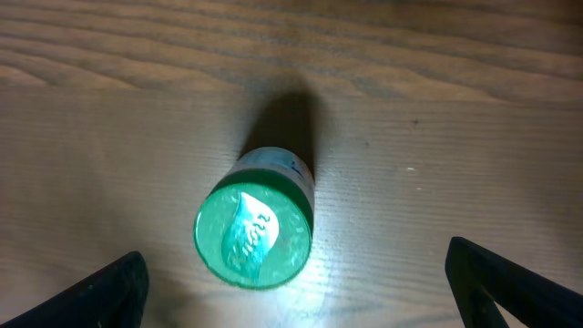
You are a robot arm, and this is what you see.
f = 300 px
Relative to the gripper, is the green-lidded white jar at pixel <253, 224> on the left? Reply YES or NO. YES.
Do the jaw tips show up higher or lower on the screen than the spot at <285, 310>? Higher.
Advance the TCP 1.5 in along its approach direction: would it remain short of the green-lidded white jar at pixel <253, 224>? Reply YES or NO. YES.
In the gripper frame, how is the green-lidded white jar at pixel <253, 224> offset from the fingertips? Left: 0.8 in, down: 1.0 in, forward: 2.3 in.
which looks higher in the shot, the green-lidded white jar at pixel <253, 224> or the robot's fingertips The green-lidded white jar at pixel <253, 224>.
